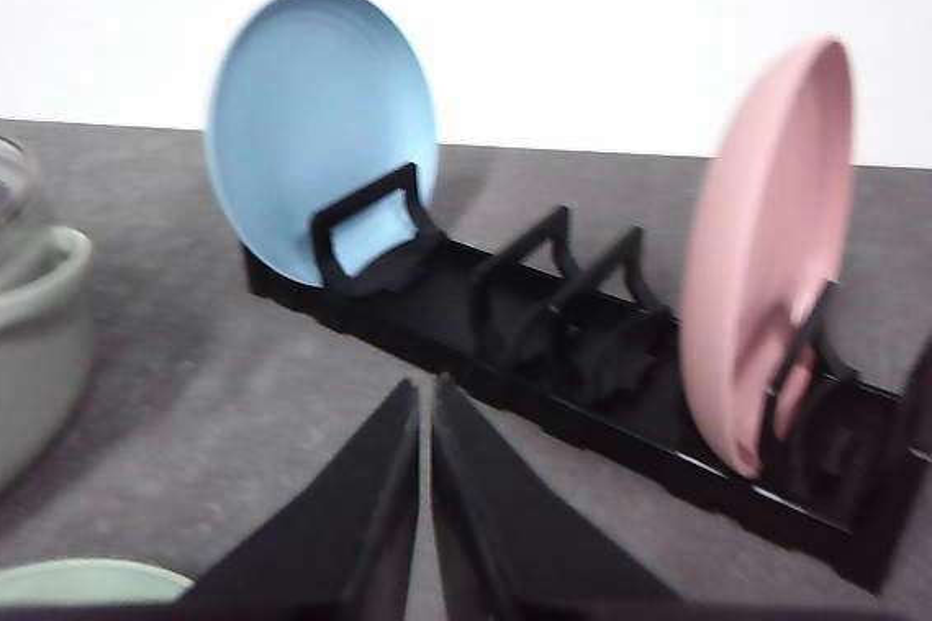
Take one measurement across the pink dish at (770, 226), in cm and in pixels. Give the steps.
Real size ~ 17.1 cm
Edge pixels: (719, 456), (811, 42)
Apparent size = sqrt((811 - 719)**2 + (456 - 42)**2) = 424 px
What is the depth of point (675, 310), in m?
0.491
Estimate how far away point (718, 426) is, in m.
0.297
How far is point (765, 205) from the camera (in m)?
0.373
